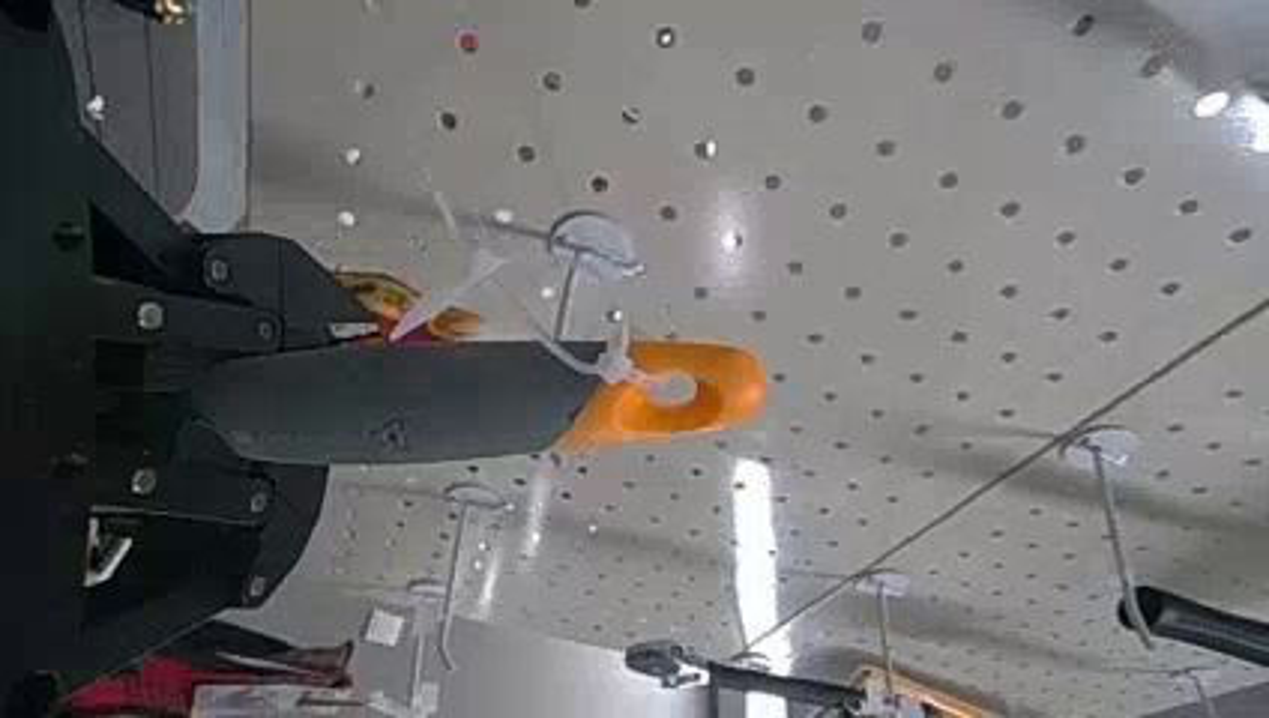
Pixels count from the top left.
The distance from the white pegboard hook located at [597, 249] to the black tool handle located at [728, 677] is 25.2 centimetres.
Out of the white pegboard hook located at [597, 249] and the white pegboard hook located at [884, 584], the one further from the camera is the white pegboard hook located at [884, 584].
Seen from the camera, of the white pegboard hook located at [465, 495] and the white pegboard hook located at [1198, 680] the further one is the white pegboard hook located at [1198, 680].
